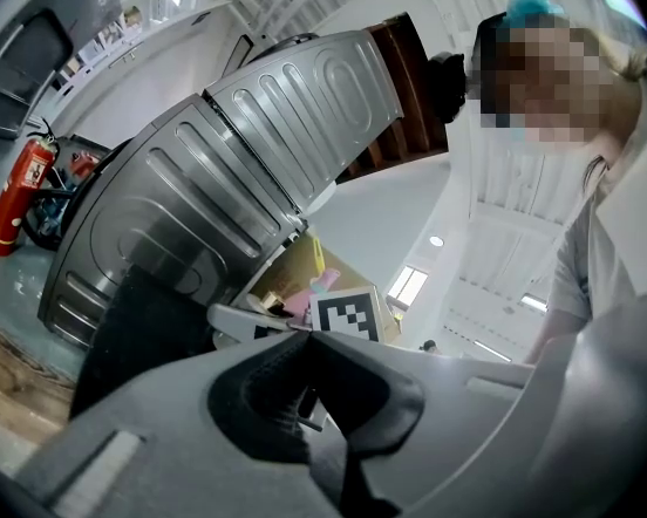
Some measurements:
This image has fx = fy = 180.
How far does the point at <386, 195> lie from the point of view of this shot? 170.5 cm
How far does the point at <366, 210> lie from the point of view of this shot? 172.4 cm
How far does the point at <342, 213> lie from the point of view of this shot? 186.3 cm
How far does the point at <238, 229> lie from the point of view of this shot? 48.4 cm
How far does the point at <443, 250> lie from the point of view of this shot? 198.1 cm
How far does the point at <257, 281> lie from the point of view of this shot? 90.5 cm
